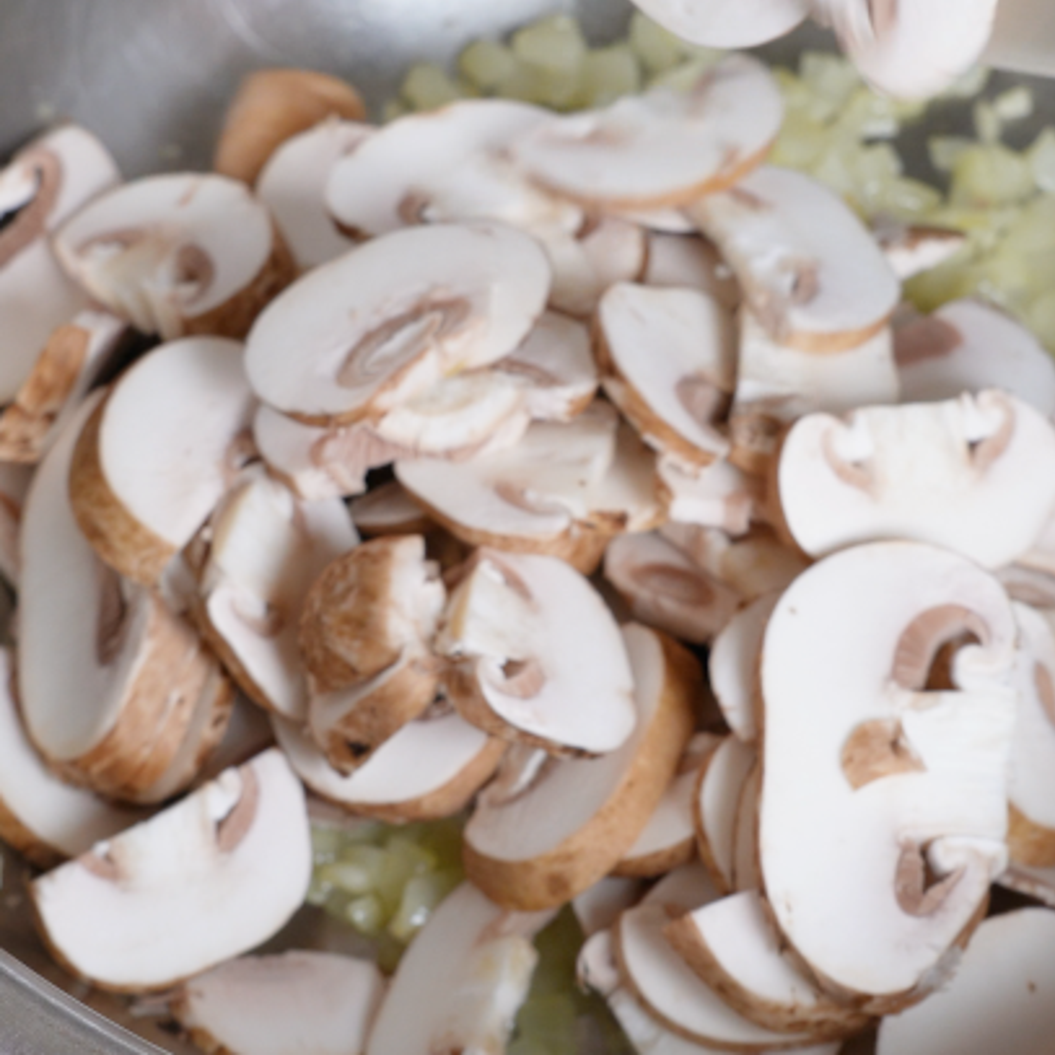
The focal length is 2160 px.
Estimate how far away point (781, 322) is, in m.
0.274
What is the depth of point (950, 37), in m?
0.227
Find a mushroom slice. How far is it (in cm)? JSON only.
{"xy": [885, 765], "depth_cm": 24.5}
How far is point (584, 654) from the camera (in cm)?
25.6
